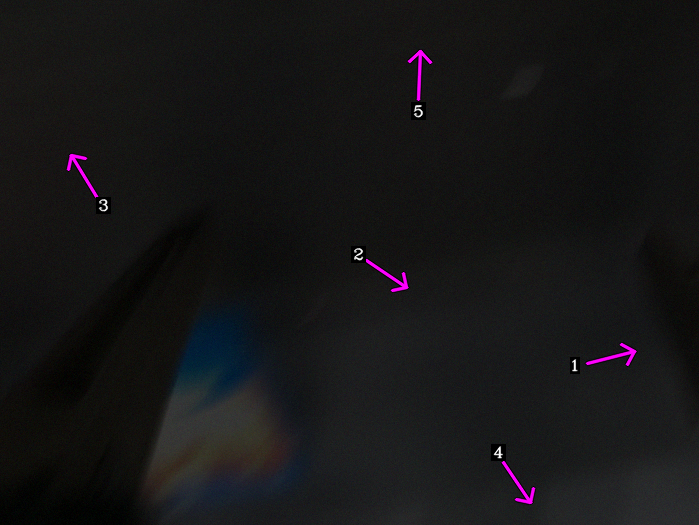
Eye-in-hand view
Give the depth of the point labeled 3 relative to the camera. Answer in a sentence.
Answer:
The depth of the point labeled 3 is 0.366m.
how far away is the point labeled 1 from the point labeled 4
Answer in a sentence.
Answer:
The point labeled 4 and the point labeled 1 are 0.148m apart.
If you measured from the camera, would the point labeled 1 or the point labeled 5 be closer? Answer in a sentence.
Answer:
Looking at the point labeled 1 and the point labeled 5, what sits nearer the lens is the point labeled 5.
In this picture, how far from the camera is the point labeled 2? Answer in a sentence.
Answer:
The point labeled 2 lies at roughly 0.475m from the camera.
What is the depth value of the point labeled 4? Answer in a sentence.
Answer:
The z-distance from the camera to the point labeled 4 is 0.344m.
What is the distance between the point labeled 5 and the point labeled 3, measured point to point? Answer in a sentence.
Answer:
A string stretched from the point labeled 5 to the point labeled 3 would measure 0.235m.
